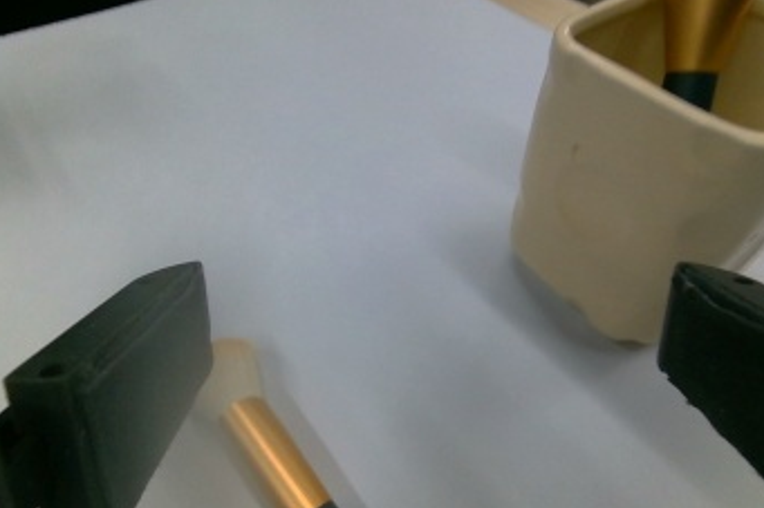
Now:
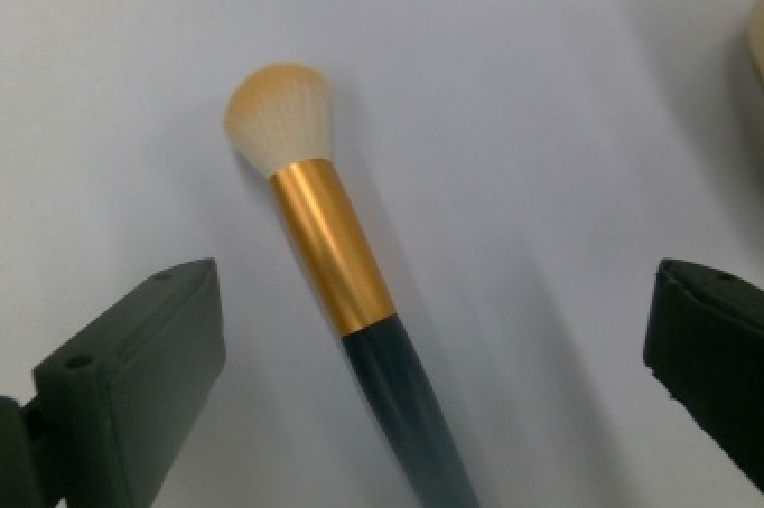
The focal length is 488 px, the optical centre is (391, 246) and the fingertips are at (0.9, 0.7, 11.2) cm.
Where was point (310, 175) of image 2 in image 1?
[247, 409]
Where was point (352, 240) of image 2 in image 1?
[287, 448]
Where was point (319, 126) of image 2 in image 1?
[250, 375]
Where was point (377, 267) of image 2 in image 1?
[310, 466]
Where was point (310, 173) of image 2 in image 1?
[246, 407]
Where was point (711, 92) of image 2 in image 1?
[509, 286]
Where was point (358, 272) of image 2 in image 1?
[295, 473]
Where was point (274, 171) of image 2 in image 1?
[220, 412]
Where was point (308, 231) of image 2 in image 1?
[250, 450]
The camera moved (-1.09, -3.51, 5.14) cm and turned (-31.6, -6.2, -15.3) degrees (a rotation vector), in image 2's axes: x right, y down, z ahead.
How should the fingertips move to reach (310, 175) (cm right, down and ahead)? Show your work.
Match in image 1: (247, 409)
Lens distortion: small
With the camera's turn undone = (247, 409) rotated by (31.6, 6.2, 15.3) degrees = (304, 99)
Parallax in y = 99 − 175 = -76 px
Pixels from centre = 99 − 246 = -147 px
Depth = (focal length × move down − pixels from centre × move ahead) / parallax = (488 × (-3.51) − (-147) × 5.14) / (-76) = (-1712.88 − (-755.58)) / (-76) = -957.3 / (-76) = 12.6 cm
Right of the camera = (x − centre x) × depth / focal length = (310 − 391) × 12.6 / 488 = -2.1 cm
Down from the camera = (y − centre y) × depth / focal length = (175 − 246) × 12.6 / 488 = -1.8 cm
From the fingertips = (right, down, depth) − fingertips = (-2.1, -1.8, 12.6) − (0.9, 0.7, 11.2) = (-3.0, -2.5, 1.4) cm
Between the fingers? no
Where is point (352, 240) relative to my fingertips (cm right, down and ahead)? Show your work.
Match in image 1: (287, 448)
Lens distortion: small
With the camera's turn undone = (287, 448) rotated by (31.6, 6.2, 15.3) degrees = (335, 144)
Parallax in y = 144 − 240 = -96 px
Pixels from centre = 144 − 246 = -102 px
Depth = (focal length × move down − pixels from centre × move ahead) / parallax = (488 × (-3.51) − (-102) × 5.14) / (-96) = (-1712.88 − (-524.28)) / (-96) = -1188.6 / (-96) = 12.4 cm
Right of the camera = (x − centre x) × depth / focal length = (352 − 391) × 12.4 / 488 = -1.0 cm
Down from the camera = (y − centre y) × depth / focal length = (240 − 246) × 12.4 / 488 = -0.2 cm
From the fingertips = (right, down, depth) − fingertips = (-1.0, -0.2, 12.4) − (0.9, 0.7, 11.2) = (-1.9, -0.9, 1.2) cm
Between the fingers? maybe
